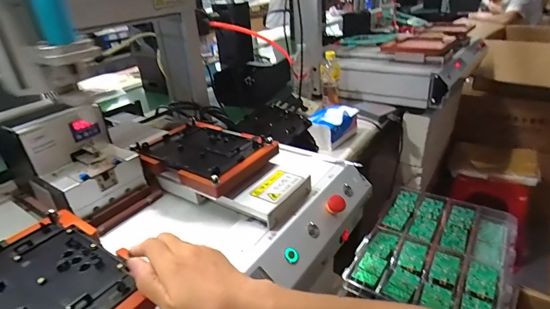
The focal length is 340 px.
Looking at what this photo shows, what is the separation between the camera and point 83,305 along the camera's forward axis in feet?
1.04

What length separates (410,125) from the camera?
3.737ft

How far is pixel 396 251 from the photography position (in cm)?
93.7

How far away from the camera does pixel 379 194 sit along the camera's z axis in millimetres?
1281

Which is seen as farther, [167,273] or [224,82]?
[224,82]

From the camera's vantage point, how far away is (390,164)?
123.2 cm

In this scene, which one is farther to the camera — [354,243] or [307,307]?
[354,243]

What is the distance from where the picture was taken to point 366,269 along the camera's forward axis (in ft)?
2.93

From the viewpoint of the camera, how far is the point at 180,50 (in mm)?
773

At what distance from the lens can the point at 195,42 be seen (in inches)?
29.95

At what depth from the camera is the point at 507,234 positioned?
0.96 metres

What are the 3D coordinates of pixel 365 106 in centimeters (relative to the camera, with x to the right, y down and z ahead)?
(31.6, -16.6, 118.7)

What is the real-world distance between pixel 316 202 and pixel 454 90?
1.26 m

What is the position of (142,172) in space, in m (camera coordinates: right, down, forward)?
(-0.219, 0.030, 0.565)

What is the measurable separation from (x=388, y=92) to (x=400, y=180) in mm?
341

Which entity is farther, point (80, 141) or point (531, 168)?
point (531, 168)

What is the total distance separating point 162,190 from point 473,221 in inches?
34.71

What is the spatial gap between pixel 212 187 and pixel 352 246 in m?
0.99

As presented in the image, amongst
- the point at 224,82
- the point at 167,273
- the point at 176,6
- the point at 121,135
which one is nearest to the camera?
the point at 167,273

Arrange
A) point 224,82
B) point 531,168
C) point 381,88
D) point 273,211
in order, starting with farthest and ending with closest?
point 224,82 > point 531,168 > point 381,88 > point 273,211

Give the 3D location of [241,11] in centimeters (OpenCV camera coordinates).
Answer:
(-17.7, -75.0, 179.2)

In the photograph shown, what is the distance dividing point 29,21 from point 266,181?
37.3 cm

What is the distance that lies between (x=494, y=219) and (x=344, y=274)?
50.4cm
